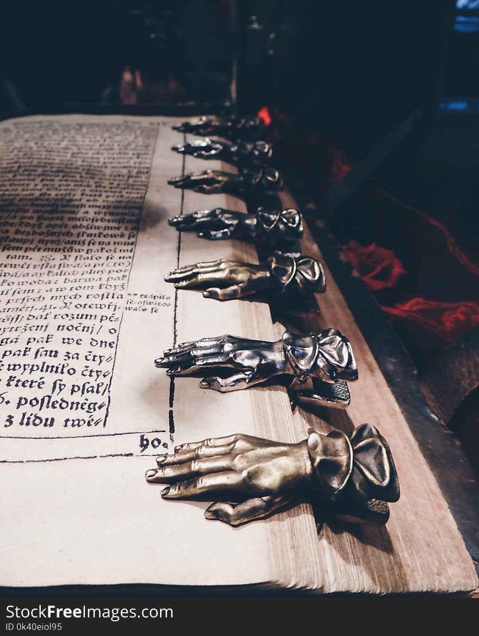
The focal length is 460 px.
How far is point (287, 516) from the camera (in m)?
0.162
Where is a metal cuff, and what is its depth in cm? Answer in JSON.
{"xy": [354, 474], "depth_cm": 16.2}
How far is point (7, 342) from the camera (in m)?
0.212
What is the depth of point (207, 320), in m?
0.229
